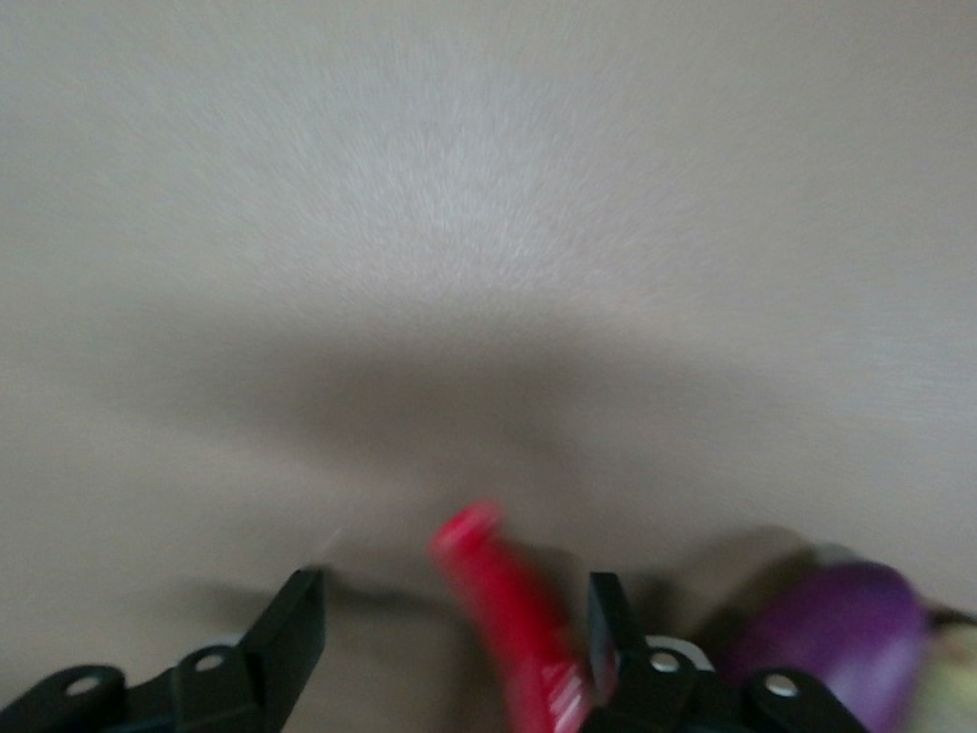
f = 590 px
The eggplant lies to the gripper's right.
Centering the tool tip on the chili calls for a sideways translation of 0.015 metres right.
